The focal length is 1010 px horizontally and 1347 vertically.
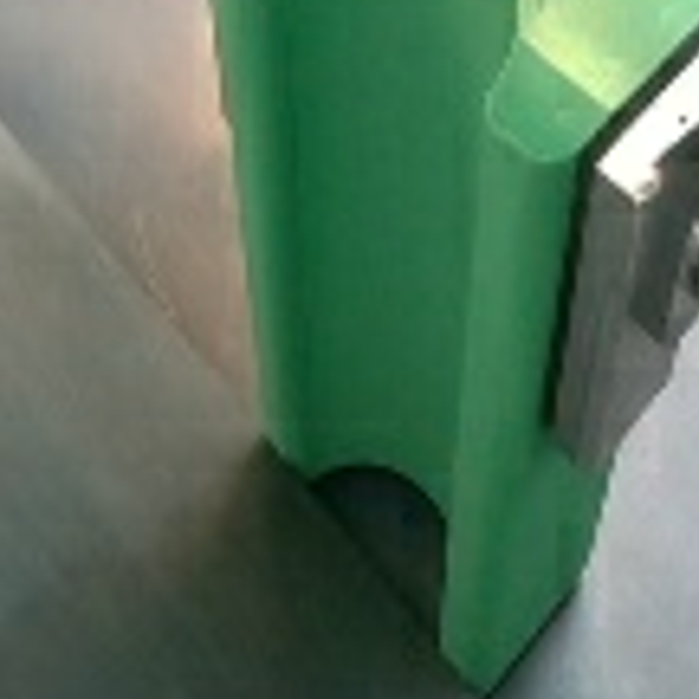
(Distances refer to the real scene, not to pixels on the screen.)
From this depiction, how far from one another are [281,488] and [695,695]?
3.25 inches

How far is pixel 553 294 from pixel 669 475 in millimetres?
107

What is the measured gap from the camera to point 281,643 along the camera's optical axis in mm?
152

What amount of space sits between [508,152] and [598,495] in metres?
0.08

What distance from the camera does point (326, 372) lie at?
18.9 cm

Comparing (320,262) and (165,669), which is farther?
(320,262)

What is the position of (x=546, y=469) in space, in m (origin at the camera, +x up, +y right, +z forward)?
(-0.013, 0.028, 0.144)

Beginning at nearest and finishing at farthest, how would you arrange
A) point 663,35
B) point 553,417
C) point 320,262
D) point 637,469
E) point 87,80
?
point 663,35, point 553,417, point 320,262, point 637,469, point 87,80

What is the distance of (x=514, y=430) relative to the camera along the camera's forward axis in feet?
0.43

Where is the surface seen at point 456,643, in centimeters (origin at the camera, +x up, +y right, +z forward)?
(-3.8, 1.8, 17.0)

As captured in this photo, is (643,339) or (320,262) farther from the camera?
(320,262)

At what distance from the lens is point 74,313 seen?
0.19m

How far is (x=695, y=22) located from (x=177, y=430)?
107 millimetres

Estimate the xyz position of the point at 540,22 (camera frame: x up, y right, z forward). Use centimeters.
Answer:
(2.7, 2.1, 11.2)

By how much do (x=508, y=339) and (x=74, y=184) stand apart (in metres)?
0.16

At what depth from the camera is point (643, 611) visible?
19.2 cm

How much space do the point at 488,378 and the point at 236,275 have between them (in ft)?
0.39

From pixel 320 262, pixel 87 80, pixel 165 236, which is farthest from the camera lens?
pixel 87 80

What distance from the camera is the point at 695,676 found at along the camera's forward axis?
185 mm

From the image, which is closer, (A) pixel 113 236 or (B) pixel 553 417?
(B) pixel 553 417

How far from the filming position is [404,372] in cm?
18.2

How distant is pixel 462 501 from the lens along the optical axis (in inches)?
5.79

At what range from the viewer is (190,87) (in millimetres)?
265
